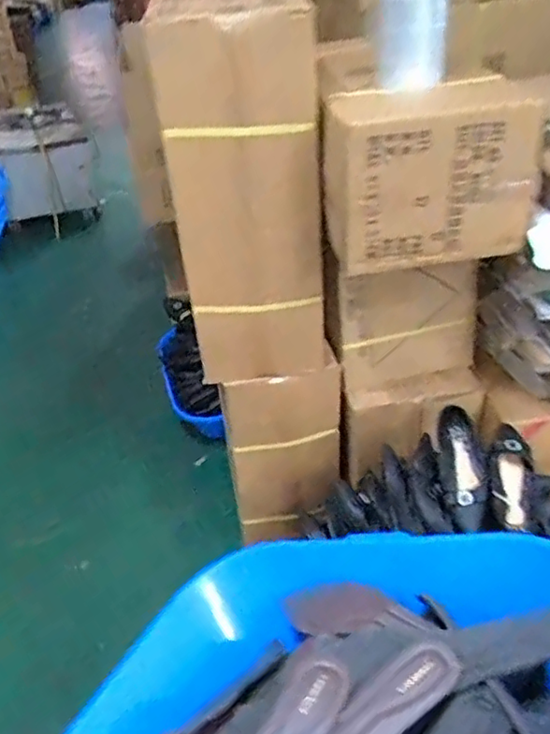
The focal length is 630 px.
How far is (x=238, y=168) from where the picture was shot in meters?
1.092

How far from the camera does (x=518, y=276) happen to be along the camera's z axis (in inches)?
48.66

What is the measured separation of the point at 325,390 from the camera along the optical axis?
1373mm

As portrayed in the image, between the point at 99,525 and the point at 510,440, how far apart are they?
1348mm

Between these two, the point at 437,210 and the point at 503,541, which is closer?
the point at 503,541

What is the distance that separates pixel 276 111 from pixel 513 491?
762 millimetres

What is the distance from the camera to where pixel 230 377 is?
4.390 feet

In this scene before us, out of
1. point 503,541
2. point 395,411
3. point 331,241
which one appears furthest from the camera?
point 395,411

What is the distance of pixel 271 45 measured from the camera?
972 millimetres

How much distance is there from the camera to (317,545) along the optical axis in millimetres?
772

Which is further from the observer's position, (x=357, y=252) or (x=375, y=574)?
(x=357, y=252)

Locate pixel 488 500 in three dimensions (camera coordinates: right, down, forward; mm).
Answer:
(370, 231, 1088)

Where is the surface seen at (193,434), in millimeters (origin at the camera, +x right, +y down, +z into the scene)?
(-262, 217, 2003)

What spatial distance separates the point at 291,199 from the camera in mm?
1133

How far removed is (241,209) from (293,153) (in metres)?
0.136

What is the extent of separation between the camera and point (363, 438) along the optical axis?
1383mm

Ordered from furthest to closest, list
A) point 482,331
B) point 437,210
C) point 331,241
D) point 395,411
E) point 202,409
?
1. point 202,409
2. point 482,331
3. point 395,411
4. point 331,241
5. point 437,210

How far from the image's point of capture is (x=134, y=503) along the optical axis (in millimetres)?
2000

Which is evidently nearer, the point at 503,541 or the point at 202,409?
the point at 503,541

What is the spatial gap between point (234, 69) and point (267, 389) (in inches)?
25.15

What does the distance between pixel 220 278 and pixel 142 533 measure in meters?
1.075

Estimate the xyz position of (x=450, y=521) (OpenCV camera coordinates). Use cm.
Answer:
(31.3, 27.5, 112.1)

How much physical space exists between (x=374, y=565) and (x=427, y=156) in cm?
63.4
